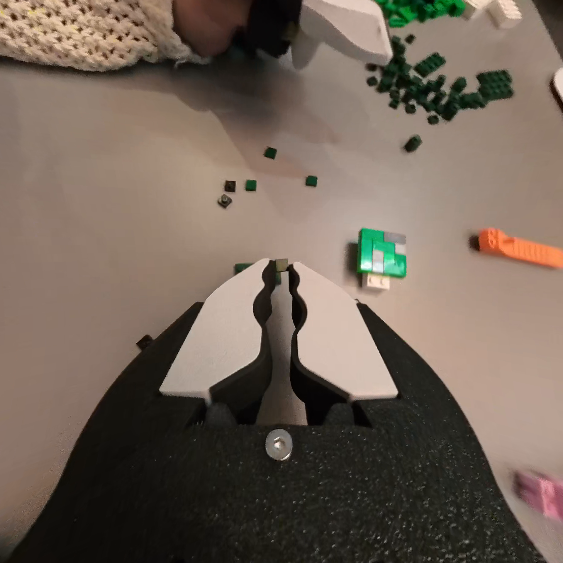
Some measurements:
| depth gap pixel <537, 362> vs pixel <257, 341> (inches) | 3.6 |
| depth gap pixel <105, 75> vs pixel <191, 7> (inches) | 1.8 |
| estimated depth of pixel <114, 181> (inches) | 7.1 |
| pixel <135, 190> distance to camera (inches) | 7.1 |
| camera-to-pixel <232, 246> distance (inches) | 6.9 |
